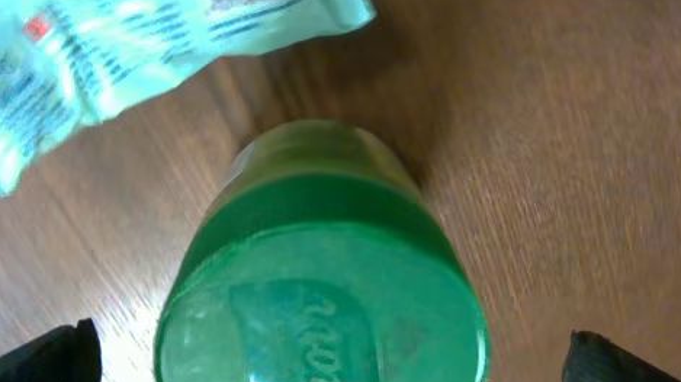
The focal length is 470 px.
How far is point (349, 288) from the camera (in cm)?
8.3
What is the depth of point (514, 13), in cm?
15.0
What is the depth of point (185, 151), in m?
0.16
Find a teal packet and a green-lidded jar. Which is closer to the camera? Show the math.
Teal packet: pixel (35, 25), depth: about 11.7 cm
Green-lidded jar: pixel (321, 336), depth: about 8.5 cm
Comparison: 8.5 < 11.7
Answer: green-lidded jar
